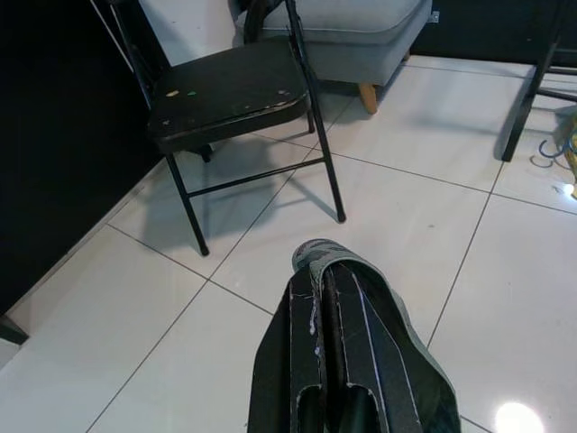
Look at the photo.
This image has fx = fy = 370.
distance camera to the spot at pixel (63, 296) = 103 centimetres.
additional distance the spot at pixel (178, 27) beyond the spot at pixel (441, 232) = 14 centimetres.
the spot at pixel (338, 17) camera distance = 100 centimetres.
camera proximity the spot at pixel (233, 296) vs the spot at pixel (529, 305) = The spot at pixel (529, 305).
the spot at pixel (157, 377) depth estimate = 83 centimetres.
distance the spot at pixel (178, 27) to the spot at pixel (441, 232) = 92 centimetres.
